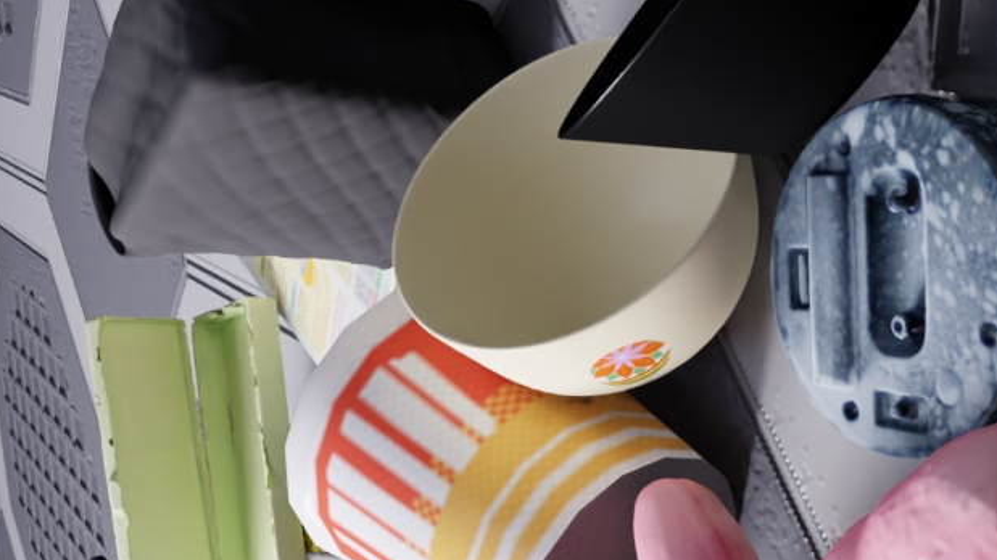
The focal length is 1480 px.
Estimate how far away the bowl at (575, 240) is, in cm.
47.5
